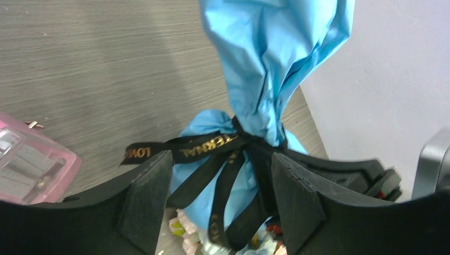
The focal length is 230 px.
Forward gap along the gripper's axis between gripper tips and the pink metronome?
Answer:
2.6 cm from the fingertips.
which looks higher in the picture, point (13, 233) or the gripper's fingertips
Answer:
In the picture, the gripper's fingertips appear higher than point (13, 233).
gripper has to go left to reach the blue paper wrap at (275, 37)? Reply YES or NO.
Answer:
NO.
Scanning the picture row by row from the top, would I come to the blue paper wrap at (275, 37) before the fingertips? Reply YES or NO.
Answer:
YES.
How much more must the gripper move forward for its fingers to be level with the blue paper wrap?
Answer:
6.8 cm in the pointing direction.
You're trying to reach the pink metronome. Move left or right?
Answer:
I'm going with left.
